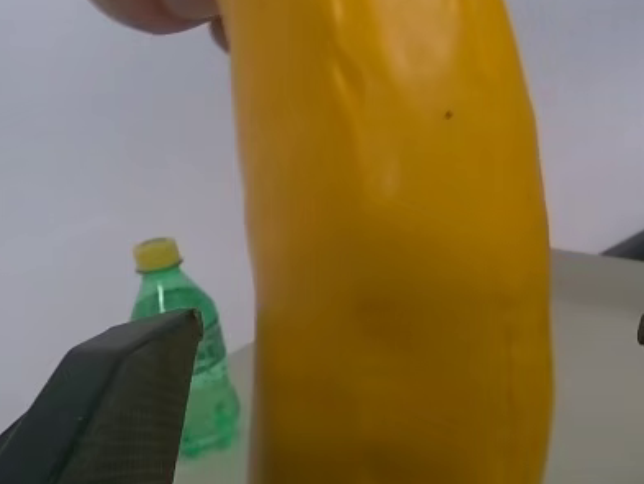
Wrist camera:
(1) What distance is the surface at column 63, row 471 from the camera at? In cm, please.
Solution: Approximately 6.1 cm
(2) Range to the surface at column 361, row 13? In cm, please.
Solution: Approximately 7.2 cm
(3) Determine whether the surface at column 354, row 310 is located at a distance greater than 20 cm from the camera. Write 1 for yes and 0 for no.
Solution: 0
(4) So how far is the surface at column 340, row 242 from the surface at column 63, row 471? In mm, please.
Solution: Approximately 36 mm
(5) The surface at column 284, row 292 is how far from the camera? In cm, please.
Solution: Approximately 8.1 cm
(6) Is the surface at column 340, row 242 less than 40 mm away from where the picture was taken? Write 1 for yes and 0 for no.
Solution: 0
